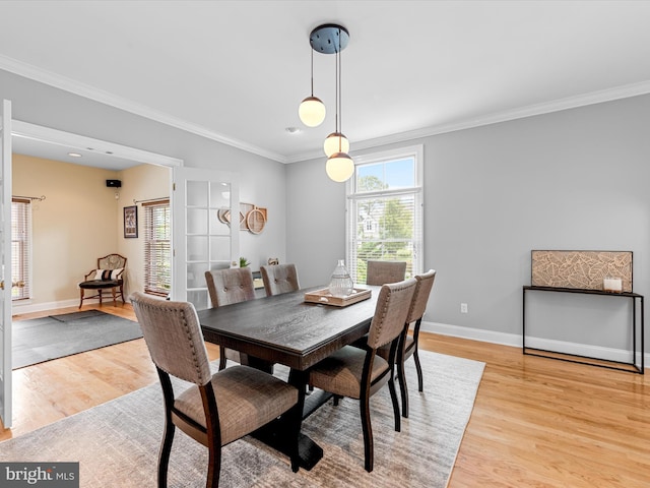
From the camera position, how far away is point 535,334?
347cm

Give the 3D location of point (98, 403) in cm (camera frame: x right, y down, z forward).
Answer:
(-172, 120, 240)

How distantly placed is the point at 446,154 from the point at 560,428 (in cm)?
300

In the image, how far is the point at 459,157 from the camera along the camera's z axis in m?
3.87

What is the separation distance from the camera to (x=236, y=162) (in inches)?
178

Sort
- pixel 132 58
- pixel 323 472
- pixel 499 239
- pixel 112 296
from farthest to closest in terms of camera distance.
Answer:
1. pixel 112 296
2. pixel 499 239
3. pixel 132 58
4. pixel 323 472

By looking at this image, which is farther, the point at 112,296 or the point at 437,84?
the point at 112,296

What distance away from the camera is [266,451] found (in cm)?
183

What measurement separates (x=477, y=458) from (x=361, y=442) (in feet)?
2.15

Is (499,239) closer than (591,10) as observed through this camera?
No

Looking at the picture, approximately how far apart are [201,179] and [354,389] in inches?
123

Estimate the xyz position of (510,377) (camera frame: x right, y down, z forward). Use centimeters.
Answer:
(164, 118, 280)

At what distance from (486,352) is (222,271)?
287cm

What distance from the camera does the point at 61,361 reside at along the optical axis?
3227 millimetres

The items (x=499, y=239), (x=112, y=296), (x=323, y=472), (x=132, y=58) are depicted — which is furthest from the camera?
(x=112, y=296)

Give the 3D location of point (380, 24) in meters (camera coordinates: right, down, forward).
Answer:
(0.37, -1.45, 2.10)

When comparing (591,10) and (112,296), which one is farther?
(112,296)

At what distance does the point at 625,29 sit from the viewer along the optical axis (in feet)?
7.07

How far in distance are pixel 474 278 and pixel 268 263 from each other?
2.93 metres

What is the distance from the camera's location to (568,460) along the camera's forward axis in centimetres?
175

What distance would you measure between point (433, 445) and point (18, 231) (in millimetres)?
7057

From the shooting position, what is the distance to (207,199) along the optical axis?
3.93 metres

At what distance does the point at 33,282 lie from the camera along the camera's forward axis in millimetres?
5531
